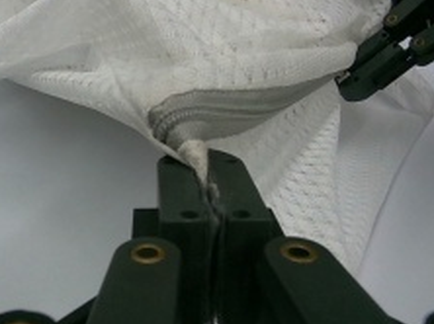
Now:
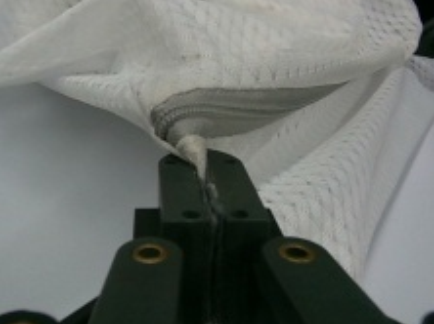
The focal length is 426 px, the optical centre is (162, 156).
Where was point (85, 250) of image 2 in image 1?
[41, 261]
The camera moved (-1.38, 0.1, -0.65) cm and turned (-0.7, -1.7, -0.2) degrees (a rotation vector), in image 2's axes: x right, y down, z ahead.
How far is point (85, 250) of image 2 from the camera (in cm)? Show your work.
In image 1: (41, 261)
Lens distortion: small
Without the rotation = (41, 261) rotated by (0.7, 1.7, 0.2) degrees = (55, 254)
Disparity in x = 55 - 85 = -30 px
Pixels from centre = 55 - 162 = -107 px
Depth = (focal length · move right - pixels from centre · move ahead) / disparity = (426 · (-1.38) - (-107) · (-0.65)) / (-30) = (-587.88 - 69.55) / (-30) = -657.43 / (-30) = 21.9 cm
